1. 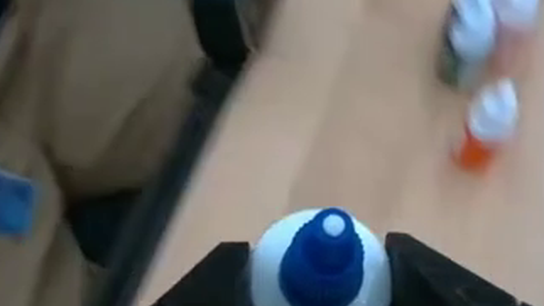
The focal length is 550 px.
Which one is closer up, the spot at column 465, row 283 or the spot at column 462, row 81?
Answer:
the spot at column 465, row 283
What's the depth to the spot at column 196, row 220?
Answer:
0.244 m
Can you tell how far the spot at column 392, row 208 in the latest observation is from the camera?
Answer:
0.245 m
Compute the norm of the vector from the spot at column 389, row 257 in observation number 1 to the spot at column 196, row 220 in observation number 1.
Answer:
0.159 m
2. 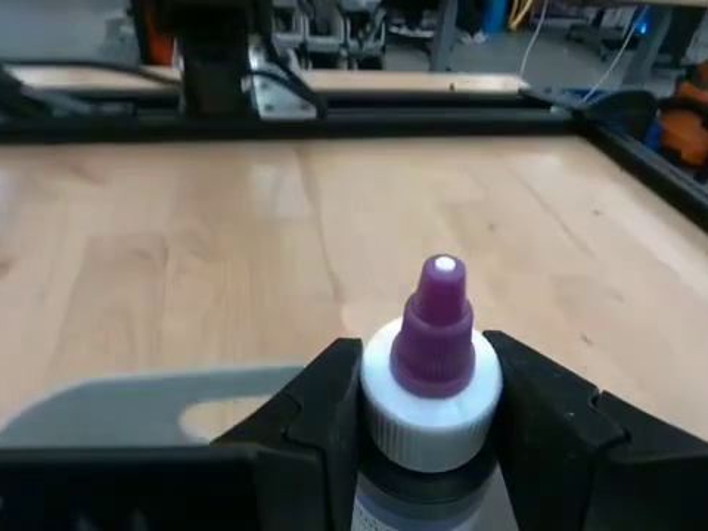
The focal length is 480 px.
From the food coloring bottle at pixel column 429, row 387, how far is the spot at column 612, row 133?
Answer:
0.477 m
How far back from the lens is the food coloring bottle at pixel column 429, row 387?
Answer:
0.080 m
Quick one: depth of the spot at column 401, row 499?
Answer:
0.085 m
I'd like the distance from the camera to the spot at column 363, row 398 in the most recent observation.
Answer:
0.087 m
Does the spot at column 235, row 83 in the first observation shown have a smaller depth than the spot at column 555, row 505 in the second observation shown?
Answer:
no
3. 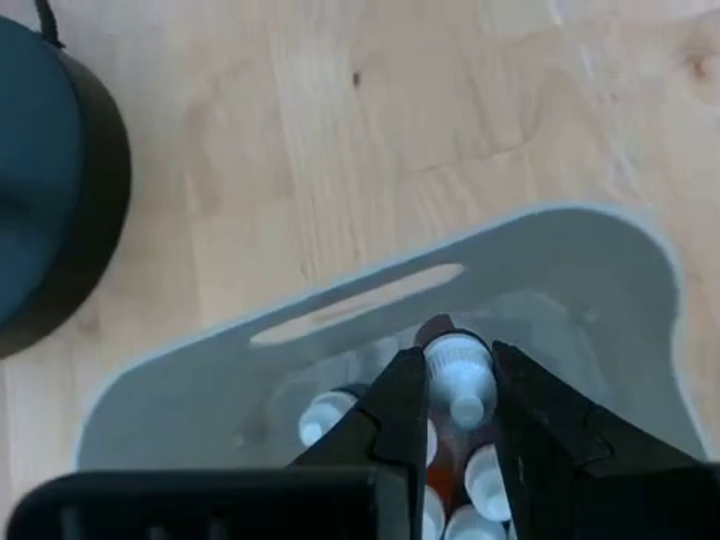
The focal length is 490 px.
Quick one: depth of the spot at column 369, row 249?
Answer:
0.182 m
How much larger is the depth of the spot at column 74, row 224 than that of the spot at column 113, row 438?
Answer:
0.079 m
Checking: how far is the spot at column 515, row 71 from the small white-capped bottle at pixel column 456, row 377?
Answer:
0.133 m
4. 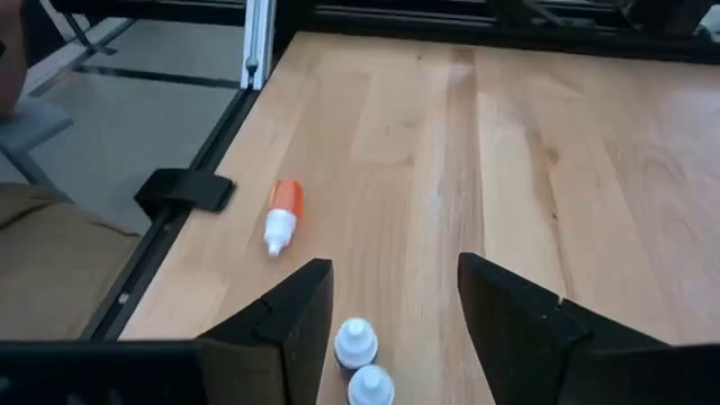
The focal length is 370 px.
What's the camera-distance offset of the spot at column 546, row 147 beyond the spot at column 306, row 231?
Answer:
0.047 m
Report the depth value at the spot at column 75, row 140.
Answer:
1.474 m
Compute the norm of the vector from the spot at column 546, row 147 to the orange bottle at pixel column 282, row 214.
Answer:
0.196 m
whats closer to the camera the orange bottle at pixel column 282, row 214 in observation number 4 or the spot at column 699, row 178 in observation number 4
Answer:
the orange bottle at pixel column 282, row 214 in observation number 4
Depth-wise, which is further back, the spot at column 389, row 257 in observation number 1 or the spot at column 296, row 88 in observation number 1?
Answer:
the spot at column 296, row 88 in observation number 1
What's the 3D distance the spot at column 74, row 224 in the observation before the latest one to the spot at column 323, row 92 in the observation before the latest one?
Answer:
0.107 m
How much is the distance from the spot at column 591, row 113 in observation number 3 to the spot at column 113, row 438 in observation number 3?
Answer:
0.176 m
